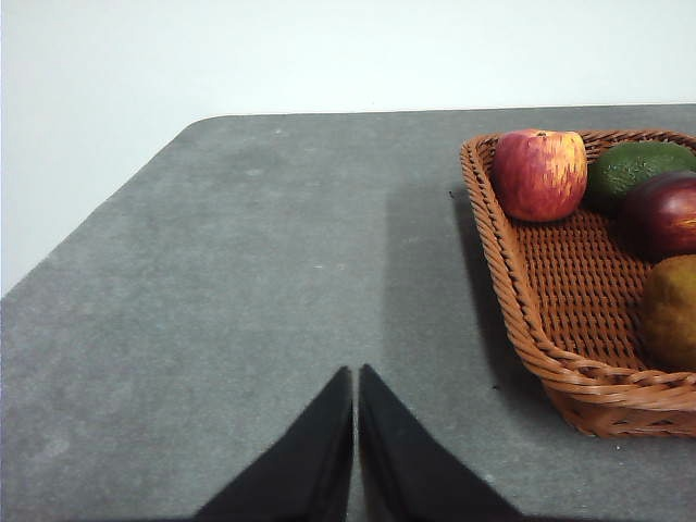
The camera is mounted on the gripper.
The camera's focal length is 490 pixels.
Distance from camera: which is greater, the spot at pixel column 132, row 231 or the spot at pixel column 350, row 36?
The spot at pixel column 350, row 36 is deeper.

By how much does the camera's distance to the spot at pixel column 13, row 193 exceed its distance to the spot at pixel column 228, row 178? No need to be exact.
The spot at pixel column 13, row 193 is 10 inches farther back.

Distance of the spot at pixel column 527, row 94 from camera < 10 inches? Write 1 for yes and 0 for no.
0

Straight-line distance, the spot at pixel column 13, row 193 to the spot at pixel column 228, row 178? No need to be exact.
~19 inches

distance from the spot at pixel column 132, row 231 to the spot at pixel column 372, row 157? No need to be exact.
I get 11 inches.

